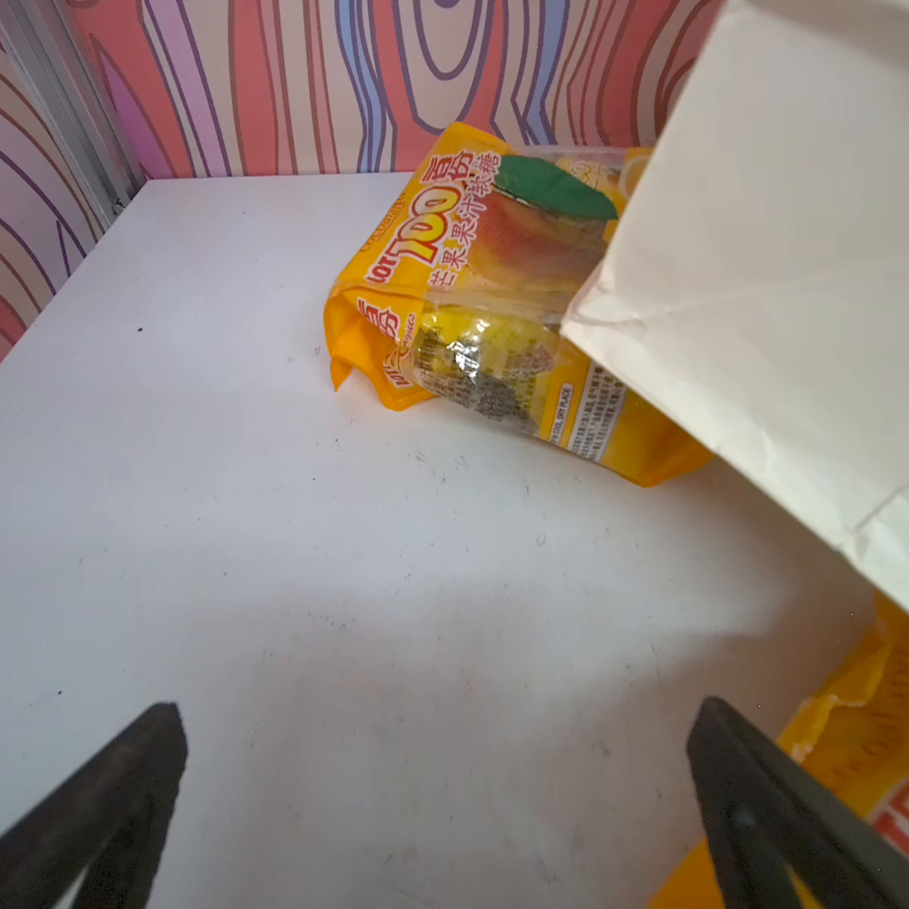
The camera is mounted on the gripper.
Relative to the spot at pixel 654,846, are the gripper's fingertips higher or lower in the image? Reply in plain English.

The gripper's fingertips are higher in the image.

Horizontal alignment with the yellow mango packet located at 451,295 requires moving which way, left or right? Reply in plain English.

For the yellow mango packet located at 451,295, it's right.

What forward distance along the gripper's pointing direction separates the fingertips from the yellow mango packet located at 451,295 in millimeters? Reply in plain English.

137 millimeters from the fingertips.

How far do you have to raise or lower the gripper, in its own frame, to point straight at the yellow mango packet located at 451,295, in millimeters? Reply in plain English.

The TCP, moving up or down in the end effector's frame to center on the yellow mango packet located at 451,295, needs to go 48 millimeters up.

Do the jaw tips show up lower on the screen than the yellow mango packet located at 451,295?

Yes.

